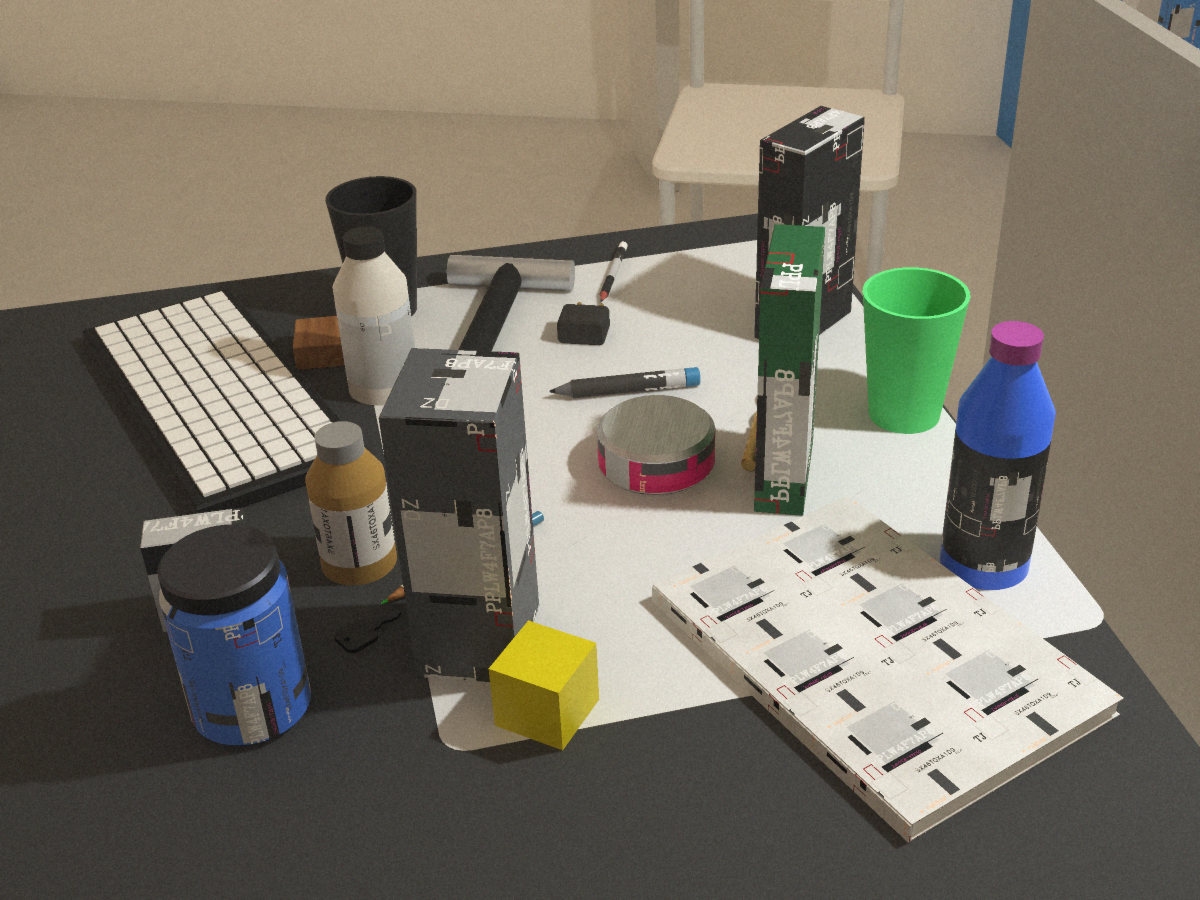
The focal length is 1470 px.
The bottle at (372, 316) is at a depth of 110.3 cm.
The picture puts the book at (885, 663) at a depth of 87.1 cm.
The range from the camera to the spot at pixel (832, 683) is 85.8 cm.
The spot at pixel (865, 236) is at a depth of 337.2 cm.
